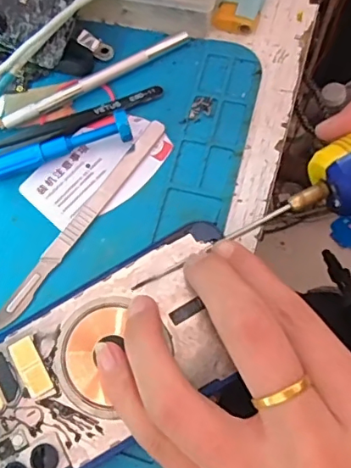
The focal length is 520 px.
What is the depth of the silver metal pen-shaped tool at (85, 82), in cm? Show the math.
Edges: (1, 126), (189, 35)
True size across the line of sight ≈ 11.5 cm
Size in pixels = sqrt((189 - 1)^2 + (126 - 35)^2) = 209 px
Distance from the camera = focal length * true size / size in pixels = 520 * 11.5 / 209 = 28.6 cm
